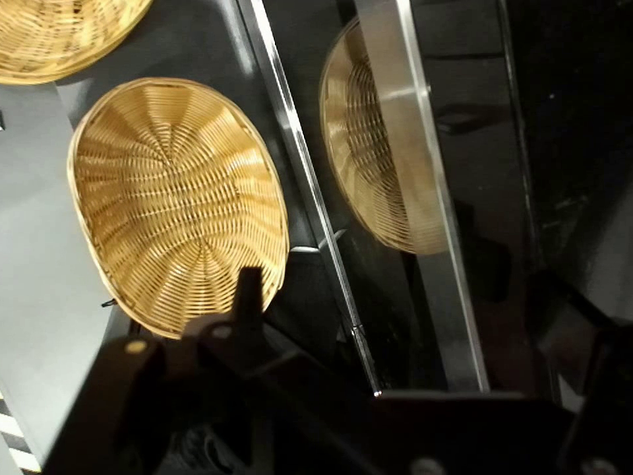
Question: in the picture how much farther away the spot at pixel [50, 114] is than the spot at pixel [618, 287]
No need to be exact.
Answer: 105 cm

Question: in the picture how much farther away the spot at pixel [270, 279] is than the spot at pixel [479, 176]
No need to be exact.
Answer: 29 cm

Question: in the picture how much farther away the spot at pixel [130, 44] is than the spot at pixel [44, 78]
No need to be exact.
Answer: 7 cm

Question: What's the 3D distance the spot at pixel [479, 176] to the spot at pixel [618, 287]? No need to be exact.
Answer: 8 cm

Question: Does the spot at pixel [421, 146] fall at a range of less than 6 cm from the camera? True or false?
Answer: false

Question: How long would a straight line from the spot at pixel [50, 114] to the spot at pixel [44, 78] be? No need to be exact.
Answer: 105 cm

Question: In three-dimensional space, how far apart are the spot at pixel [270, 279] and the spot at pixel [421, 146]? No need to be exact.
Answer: 31 cm

